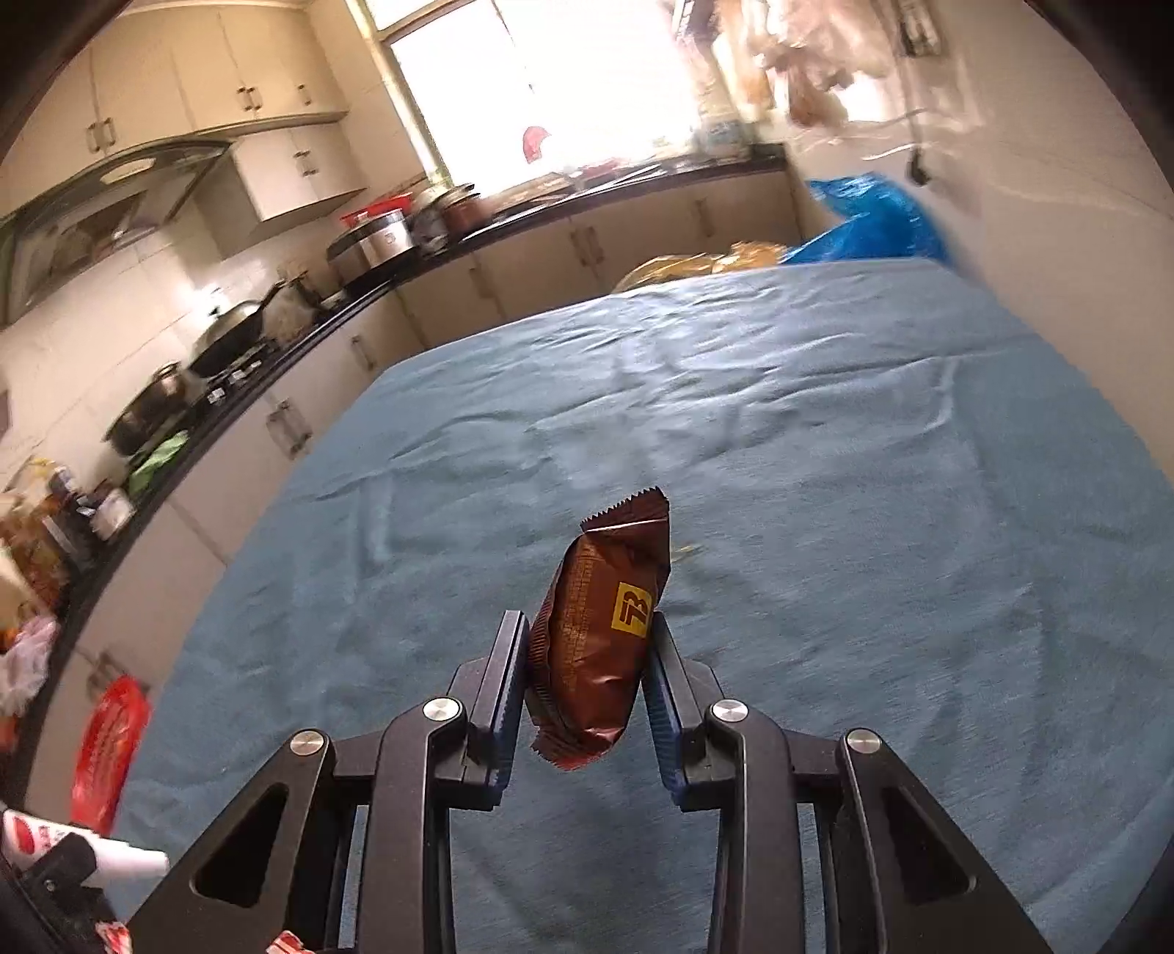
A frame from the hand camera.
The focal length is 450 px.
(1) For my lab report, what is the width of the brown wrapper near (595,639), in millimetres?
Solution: Roughly 27 millimetres
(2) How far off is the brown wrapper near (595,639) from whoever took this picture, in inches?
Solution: Roughly 3.9 inches
